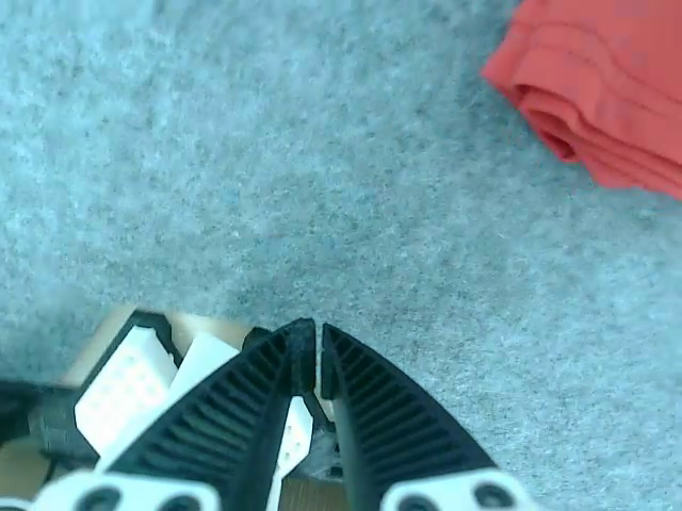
The spot at (x=249, y=199) and the spot at (x=440, y=416): which is further from the camera?
Answer: The spot at (x=249, y=199)
From the spot at (x=440, y=416), how far is the spot at (x=249, y=199)?
Answer: Around 127 mm
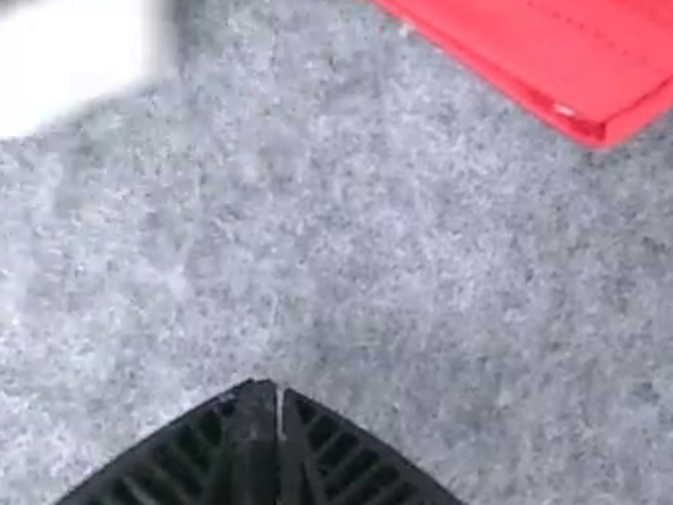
From the spot at (x=393, y=143), how far is the spot at (x=97, y=490)?
Answer: Around 70 mm
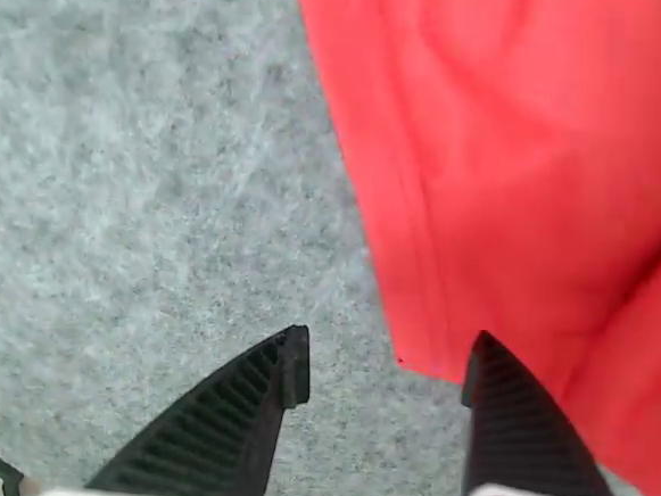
From the spot at (x=321, y=388), how far is the spot at (x=338, y=172)?
Answer: Around 74 mm
